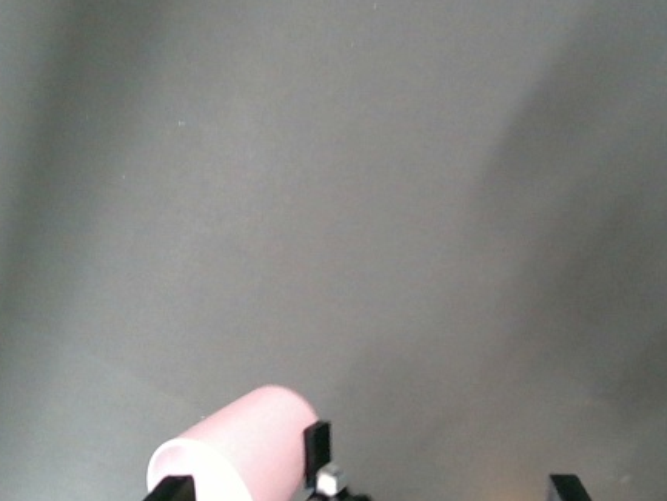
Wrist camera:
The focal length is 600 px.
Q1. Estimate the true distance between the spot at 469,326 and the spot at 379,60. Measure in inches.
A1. about 12.7 inches

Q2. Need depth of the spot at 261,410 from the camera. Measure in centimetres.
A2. about 35.2 centimetres

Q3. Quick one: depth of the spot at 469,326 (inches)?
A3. about 27.9 inches

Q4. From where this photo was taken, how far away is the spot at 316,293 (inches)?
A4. about 28.7 inches

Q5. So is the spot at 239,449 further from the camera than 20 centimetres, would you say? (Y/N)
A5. Y

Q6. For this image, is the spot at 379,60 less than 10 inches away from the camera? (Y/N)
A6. N

